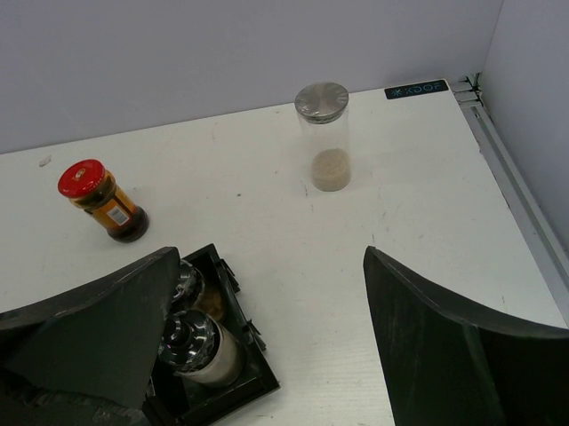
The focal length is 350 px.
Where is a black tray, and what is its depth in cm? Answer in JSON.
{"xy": [182, 401], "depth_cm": 39.4}
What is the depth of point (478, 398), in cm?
6.5
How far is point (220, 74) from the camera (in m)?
0.638
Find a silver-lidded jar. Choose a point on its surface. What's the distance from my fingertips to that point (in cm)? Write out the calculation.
Where the fingertips would meet: at (269, 257), depth ≈ 14.9 cm
Silver-lidded jar: at (321, 104), depth ≈ 43.4 cm
Forward = object depth - fingertip depth = 43.4 - 14.9 = 28.5 cm
Right of the fingertips ≈ 5.2 cm
Down from the fingertips ≈ -15.9 cm
Straight-line distance = √(forward² + right² + down²) = √(28.5² + 5.2² + (-15.9)²) = 33.0 cm
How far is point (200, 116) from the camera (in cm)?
71.4
